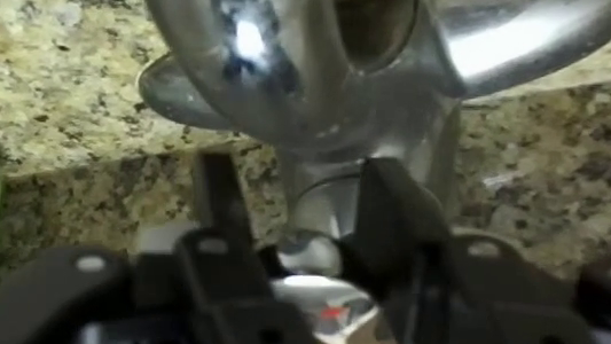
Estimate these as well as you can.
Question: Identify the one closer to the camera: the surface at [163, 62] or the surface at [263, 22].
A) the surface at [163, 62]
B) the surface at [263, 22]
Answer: B

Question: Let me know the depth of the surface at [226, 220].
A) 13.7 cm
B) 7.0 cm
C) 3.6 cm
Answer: A

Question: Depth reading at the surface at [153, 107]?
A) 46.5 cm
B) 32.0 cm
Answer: B

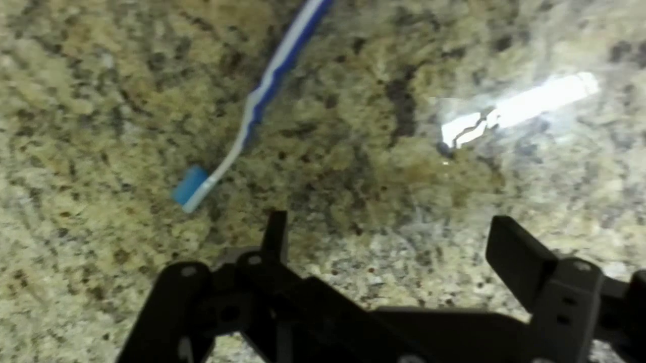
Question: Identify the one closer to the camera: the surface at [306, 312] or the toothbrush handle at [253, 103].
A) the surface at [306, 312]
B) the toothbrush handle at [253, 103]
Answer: A

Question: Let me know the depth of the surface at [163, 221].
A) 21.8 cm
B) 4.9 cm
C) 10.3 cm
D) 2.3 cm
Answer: A

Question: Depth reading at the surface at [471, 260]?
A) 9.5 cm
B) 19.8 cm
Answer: B

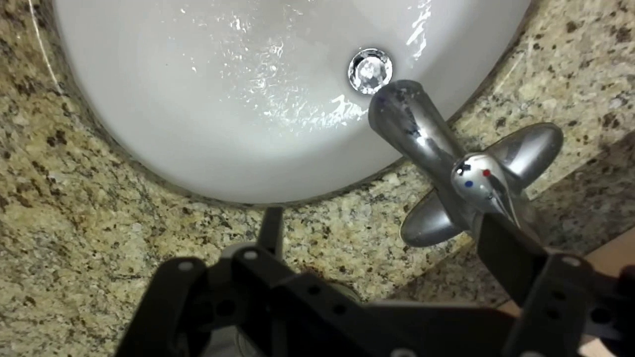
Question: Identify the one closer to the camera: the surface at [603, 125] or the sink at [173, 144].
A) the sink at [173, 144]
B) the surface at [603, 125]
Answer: B

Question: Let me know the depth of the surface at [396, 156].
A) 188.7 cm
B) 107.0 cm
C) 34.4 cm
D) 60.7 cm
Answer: C

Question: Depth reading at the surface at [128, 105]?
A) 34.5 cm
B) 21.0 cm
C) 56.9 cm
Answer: A

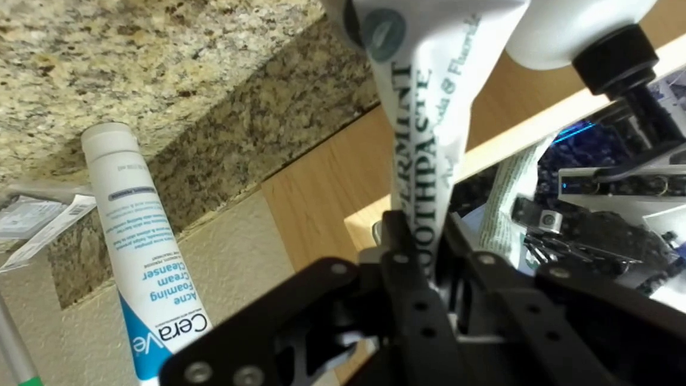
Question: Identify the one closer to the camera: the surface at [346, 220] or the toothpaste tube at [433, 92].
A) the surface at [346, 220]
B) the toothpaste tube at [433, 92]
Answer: B

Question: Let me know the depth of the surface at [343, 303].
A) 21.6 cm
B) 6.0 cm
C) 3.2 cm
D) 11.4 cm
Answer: D

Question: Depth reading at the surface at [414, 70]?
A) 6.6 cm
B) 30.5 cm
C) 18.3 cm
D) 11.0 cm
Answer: D

